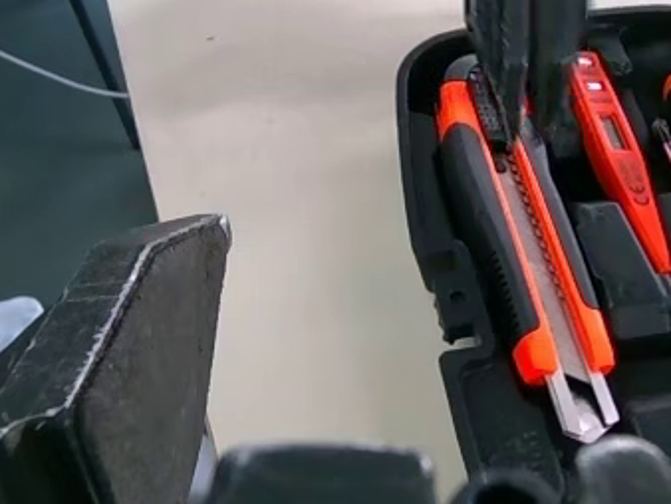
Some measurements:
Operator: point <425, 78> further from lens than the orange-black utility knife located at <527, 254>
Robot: Yes.
